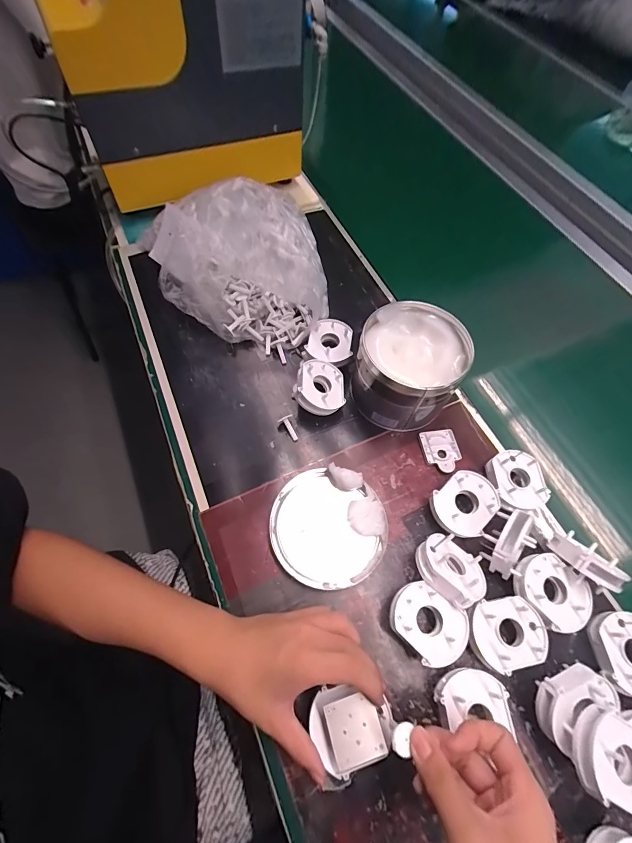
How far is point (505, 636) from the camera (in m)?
0.34
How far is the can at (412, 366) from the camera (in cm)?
46.6
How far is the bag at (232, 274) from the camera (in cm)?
53.4
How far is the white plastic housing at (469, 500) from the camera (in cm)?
41.7
